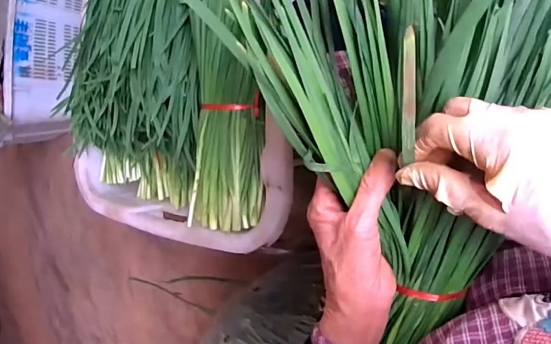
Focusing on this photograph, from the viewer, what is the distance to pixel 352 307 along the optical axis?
0.286 m

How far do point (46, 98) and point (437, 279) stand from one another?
1.097 meters

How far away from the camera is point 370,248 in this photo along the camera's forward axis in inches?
11.29

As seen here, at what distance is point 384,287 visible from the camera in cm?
29.8

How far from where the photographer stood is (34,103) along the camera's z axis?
1.002 m

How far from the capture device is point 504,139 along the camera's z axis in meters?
0.196

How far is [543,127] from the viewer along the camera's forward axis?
20.0 cm

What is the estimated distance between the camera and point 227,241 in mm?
516

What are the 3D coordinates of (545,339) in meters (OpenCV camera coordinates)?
(0.156, 0.111, 0.206)

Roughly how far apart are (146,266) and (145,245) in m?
0.064

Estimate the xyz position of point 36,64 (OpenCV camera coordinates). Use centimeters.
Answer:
(-73.5, -27.6, 108.2)

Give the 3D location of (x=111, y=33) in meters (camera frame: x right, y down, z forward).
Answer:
(-0.275, -0.204, 0.613)

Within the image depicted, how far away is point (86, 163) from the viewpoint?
73.6cm

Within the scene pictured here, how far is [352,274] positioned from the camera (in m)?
0.284
